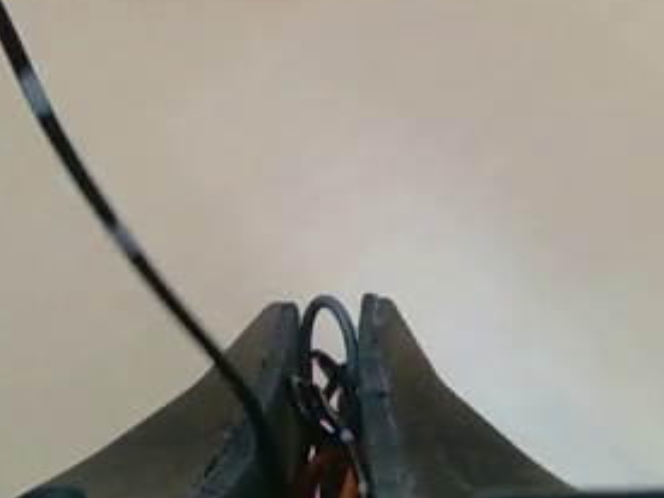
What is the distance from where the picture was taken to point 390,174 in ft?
0.717

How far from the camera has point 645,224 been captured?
0.650ft

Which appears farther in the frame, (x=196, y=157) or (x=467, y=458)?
(x=196, y=157)

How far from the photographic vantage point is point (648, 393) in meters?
0.183

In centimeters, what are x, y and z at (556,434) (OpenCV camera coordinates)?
(4.3, 3.6, 18.4)

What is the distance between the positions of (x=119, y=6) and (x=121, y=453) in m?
0.199

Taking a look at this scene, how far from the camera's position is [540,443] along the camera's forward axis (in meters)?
0.089

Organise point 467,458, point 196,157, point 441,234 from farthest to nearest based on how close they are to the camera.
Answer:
point 196,157, point 441,234, point 467,458

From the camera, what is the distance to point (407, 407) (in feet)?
0.343

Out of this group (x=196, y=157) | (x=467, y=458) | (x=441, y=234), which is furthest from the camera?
(x=196, y=157)

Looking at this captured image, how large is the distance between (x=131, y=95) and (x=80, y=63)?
2.1cm

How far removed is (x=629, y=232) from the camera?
0.651ft

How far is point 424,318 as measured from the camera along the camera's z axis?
0.202 meters

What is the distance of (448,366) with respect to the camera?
0.112 meters

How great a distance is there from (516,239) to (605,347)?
0.099 feet

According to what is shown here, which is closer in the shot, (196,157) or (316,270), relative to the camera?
(316,270)

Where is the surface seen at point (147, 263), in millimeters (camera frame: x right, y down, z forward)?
(-42, 3, 221)

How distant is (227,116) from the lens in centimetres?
23.7

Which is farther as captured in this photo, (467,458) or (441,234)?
(441,234)

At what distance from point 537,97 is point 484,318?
56 mm

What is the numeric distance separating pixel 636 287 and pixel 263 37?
0.376 ft

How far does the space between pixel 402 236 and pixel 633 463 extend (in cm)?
6.8

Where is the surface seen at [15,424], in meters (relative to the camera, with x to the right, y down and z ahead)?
(-0.070, 0.039, 0.214)
